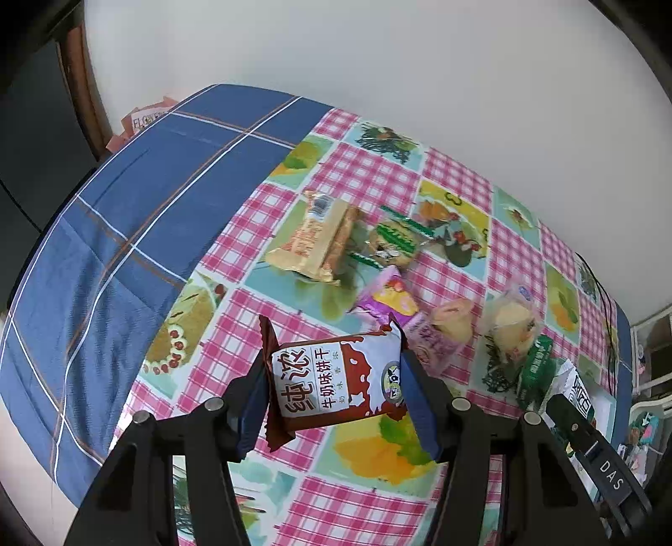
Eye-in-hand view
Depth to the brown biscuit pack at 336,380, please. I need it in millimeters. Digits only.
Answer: 106
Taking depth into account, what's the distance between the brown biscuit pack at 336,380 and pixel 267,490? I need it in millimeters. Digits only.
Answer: 146
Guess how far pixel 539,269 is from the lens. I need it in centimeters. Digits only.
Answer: 30.5
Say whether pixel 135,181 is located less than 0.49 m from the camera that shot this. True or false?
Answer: true
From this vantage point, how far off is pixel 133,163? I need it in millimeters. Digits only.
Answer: 256
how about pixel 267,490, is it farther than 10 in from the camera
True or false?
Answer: false
